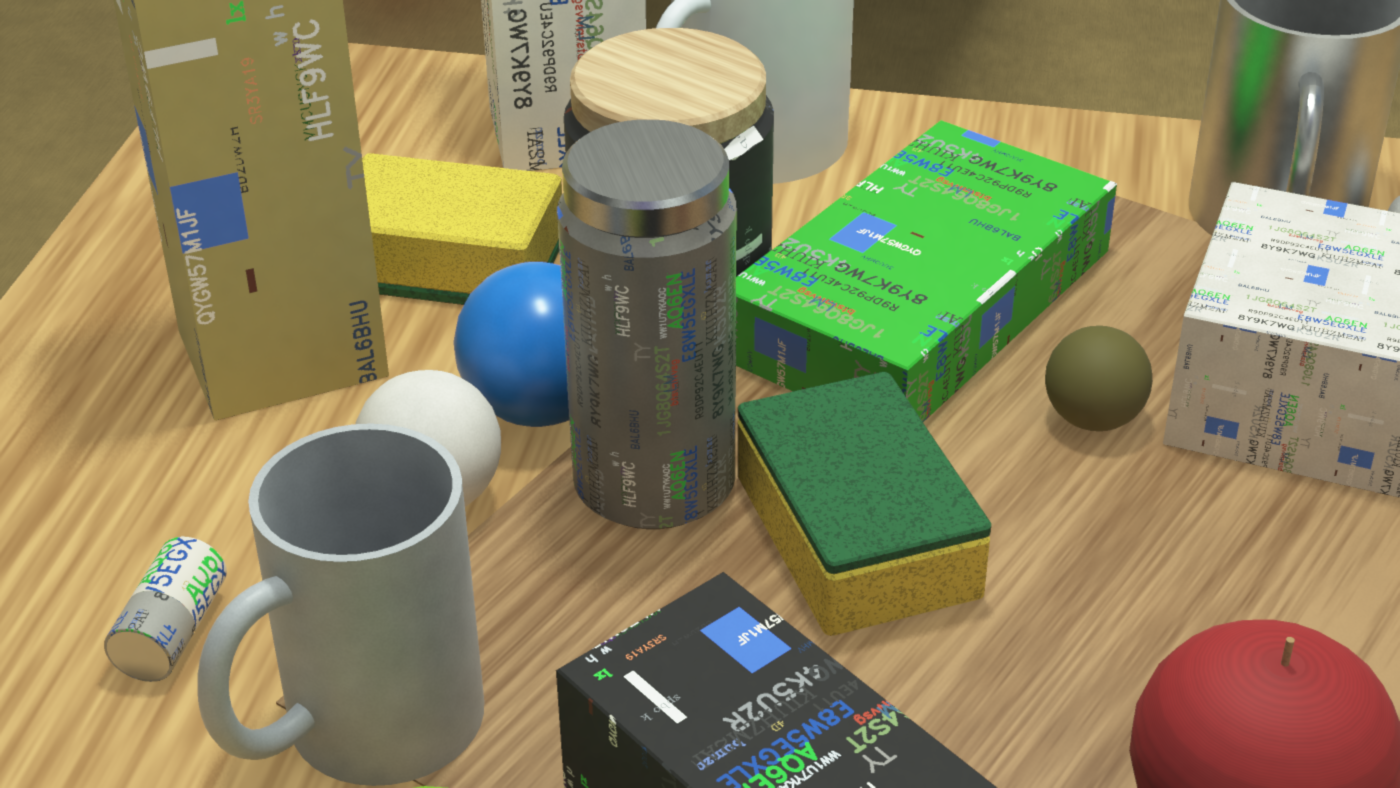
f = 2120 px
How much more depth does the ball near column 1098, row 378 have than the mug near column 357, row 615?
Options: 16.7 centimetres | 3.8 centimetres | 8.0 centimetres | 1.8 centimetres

16.7 centimetres

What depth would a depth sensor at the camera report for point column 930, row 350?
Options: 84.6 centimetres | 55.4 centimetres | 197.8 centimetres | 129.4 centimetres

84.6 centimetres

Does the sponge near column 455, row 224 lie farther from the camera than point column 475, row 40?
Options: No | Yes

No

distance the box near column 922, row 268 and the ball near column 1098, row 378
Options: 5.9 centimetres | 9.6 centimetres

9.6 centimetres

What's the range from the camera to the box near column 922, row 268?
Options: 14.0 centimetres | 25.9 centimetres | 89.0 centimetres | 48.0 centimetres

89.0 centimetres

